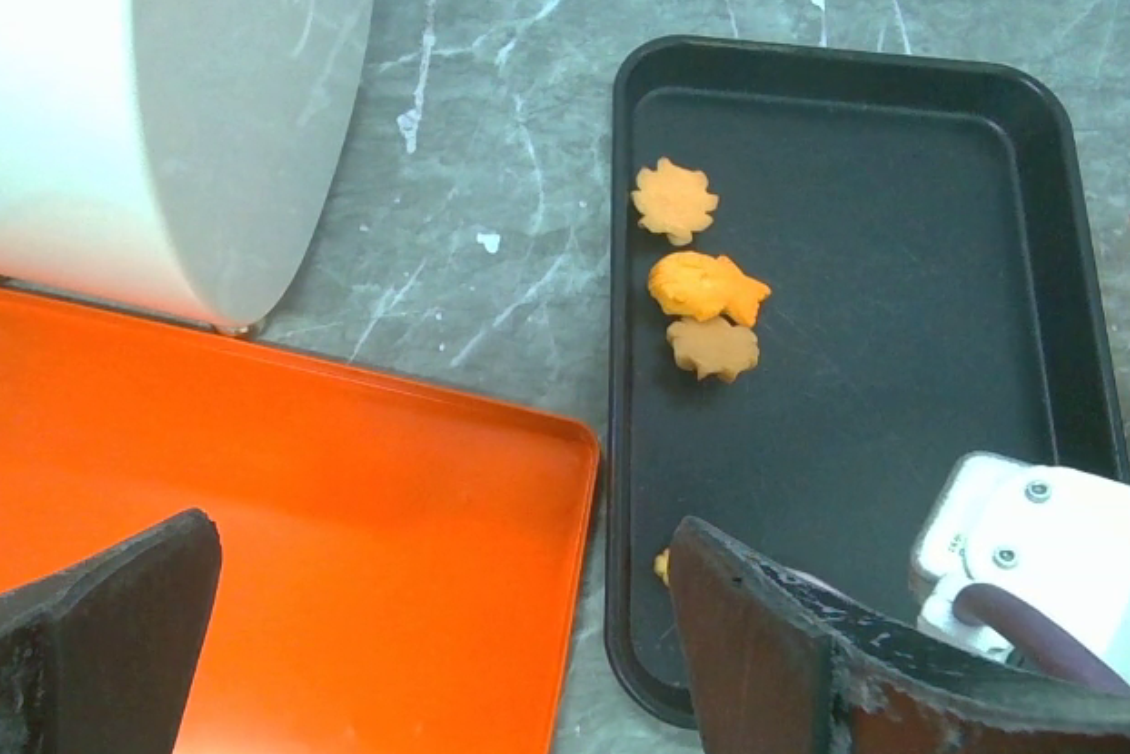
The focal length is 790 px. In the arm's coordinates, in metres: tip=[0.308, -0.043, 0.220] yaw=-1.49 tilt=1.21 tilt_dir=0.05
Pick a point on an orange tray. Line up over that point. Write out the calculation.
Orange tray: at (75, 420)
Going straight down, the gripper lands at: (423, 619)
Error right in the picture ≈ -0.163 m
Error up in the picture ≈ 0.087 m
Picture right, in the arm's axes = (cos(yaw), sin(yaw)) = (cos(-1.49), sin(-1.49)) = (0.081, -0.997)
Picture up, in the arm's axes = (-sin(yaw), cos(yaw)) = (0.997, 0.081)
Move = error right × picture right + error up × picture up = -0.163 × (0.081, -0.997) + 0.087 × (0.997, 0.081) = (0.074, 0.170) m
New position = tip + move = (0.308, -0.043) + (0.074, 0.170) = (0.382, 0.127) m
Length of the move = √(0.074² + 0.170²) = 0.185 m
Already lined up (within 0.02 m)? 0.185 ≥ 0.02, so no
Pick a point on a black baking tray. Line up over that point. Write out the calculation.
Black baking tray: at (889, 164)
Going straight down, the gripper lands at: (423, 619)
Error right in the picture ≈ 0.245 m
Error up in the picture ≈ 0.243 m
Picture right, in the arm's axes = (cos(yaw), sin(yaw)) = (cos(-1.49), sin(-1.49)) = (0.081, -0.997)
Picture up, in the arm's axes = (-sin(yaw), cos(yaw)) = (0.997, 0.081)
Move = error right × picture right + error up × picture up = 0.245 × (0.081, -0.997) + 0.243 × (0.997, 0.081) = (0.262, -0.225) m
New position = tip + move = (0.308, -0.043) + (0.262, -0.225) = (0.570, -0.268) m
Length of the move = √(0.262² + (-0.225)²) = 0.345 m
Already lined up (within 0.02 m)? 0.345 ≥ 0.02, so no
